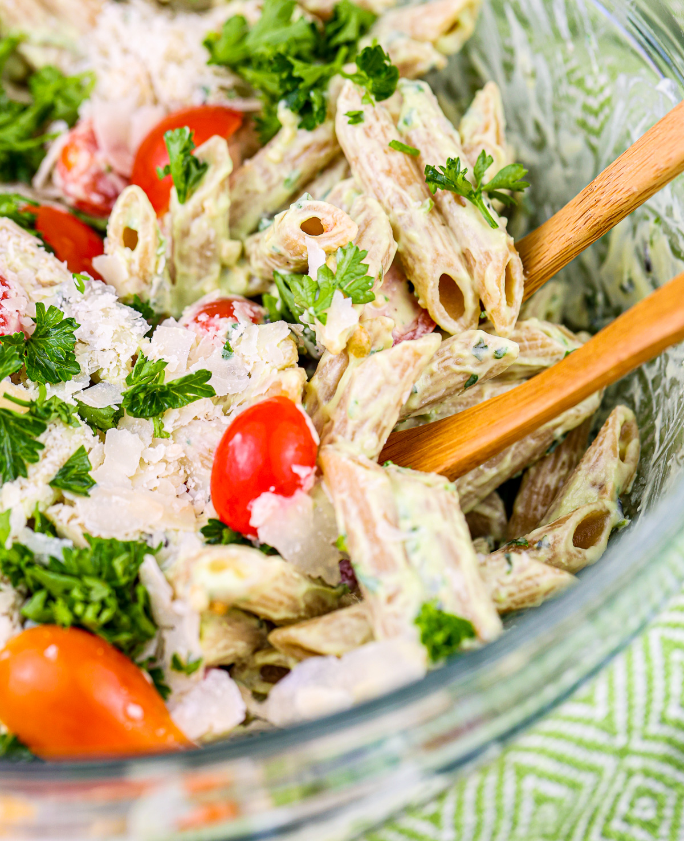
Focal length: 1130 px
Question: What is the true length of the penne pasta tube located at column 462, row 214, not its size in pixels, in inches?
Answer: 1.9 in

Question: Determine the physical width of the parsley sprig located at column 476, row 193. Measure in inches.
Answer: 0.5 in

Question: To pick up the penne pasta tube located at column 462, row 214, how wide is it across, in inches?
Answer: 0.4 in

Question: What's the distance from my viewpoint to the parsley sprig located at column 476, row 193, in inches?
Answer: 7.8 in

